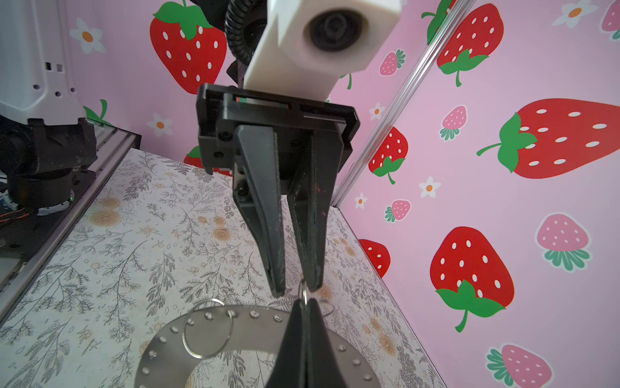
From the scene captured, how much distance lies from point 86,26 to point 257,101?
2.140 ft

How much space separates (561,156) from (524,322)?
1.033 feet

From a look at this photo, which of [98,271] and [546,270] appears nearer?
[98,271]

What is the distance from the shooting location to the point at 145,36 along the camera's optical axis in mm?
516

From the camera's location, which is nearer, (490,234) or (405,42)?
(490,234)

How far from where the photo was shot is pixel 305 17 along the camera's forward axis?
6.5 centimetres

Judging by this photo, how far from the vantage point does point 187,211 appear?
49.0 centimetres

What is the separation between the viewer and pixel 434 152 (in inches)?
25.95

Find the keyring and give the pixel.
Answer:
(231, 328)

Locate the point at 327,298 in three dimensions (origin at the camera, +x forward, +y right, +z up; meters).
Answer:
(0.496, 0.048, -0.235)

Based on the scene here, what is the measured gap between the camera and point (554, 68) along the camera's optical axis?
1.556ft

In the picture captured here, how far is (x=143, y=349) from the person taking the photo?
0.907 ft

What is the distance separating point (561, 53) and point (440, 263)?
0.51 meters

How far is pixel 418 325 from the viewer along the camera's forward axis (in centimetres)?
57.4

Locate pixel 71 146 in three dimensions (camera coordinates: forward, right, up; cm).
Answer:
(31.0, -33.6, 5.7)

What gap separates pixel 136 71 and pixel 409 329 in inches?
36.58

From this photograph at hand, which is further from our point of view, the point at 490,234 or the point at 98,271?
the point at 490,234

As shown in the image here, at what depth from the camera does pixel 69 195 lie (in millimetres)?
358
